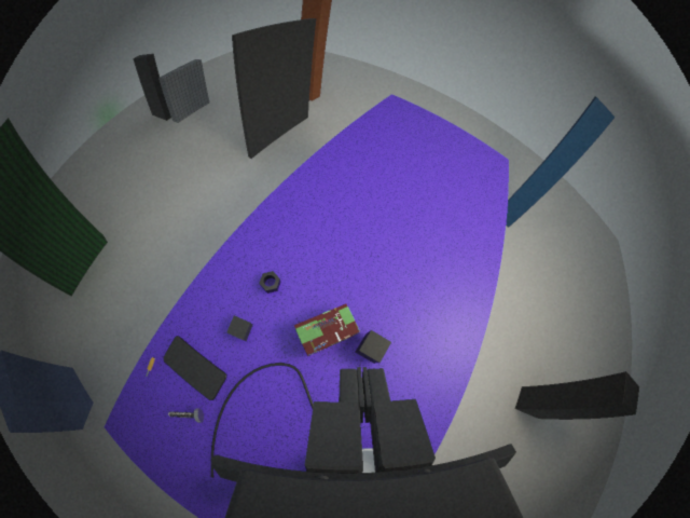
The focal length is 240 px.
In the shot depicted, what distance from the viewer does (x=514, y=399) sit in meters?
1.23

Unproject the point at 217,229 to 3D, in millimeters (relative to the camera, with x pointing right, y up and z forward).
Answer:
(-885, 205, 1494)

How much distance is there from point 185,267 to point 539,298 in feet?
9.29

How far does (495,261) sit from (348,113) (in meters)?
2.39

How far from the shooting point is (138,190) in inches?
60.53

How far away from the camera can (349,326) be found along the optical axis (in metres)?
0.42

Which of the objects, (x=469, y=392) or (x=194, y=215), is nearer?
(x=469, y=392)

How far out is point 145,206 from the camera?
148.0cm

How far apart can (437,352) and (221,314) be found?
0.46 m

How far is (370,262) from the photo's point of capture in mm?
541

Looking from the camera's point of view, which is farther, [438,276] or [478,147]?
[478,147]

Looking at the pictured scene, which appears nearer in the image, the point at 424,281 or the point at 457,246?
the point at 424,281

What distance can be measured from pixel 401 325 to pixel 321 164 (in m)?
0.49

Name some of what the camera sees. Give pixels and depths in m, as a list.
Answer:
- nut (266, 277): 0.479 m
- block (239, 328): 0.412 m
- bolt (188, 414): 0.322 m
- phone (194, 368): 0.374 m
- box (327, 329): 0.417 m
- cube (373, 346): 0.415 m

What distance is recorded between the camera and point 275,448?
1.119 feet

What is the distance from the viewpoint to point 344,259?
535mm

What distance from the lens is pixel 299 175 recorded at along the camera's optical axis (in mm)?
628

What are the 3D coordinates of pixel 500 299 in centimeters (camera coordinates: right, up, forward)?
(121.1, -31.4, 157.7)
